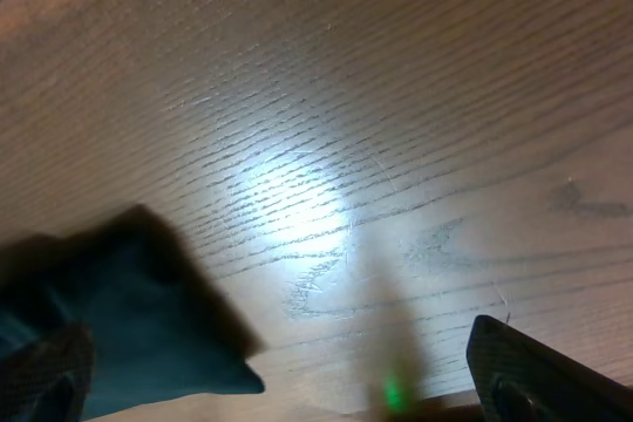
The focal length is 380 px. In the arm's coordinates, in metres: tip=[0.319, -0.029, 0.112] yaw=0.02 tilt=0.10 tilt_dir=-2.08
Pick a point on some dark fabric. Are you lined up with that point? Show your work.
Dark fabric: at (115, 287)
Spot straight below the gripper: (291, 158)
Gap right in the picture ≈ -0.102 m
Gap up in the picture ≈ -0.074 m
Picture right, in the arm's axes = (cos(yaw), sin(yaw)) = (cos(0.02), sin(0.02)) = (1.000, 0.020)
Picture up, in the arm's axes = (-sin(yaw), cos(yaw)) = (-0.020, 1.000)
Move = gap right × picture right + gap up × picture up = -0.102 × (1.000, 0.020) + (-0.074) × (-0.020, 1.000) = (-0.101, -0.076) m
Target = tip + move = (0.319, -0.029) + (-0.101, -0.076) = (0.218, -0.105) m
Distance to move = √((-0.101)² + (-0.076)²) = 0.126 m
Lined up (within 0.02 m)? 0.126 ≥ 0.02, so no
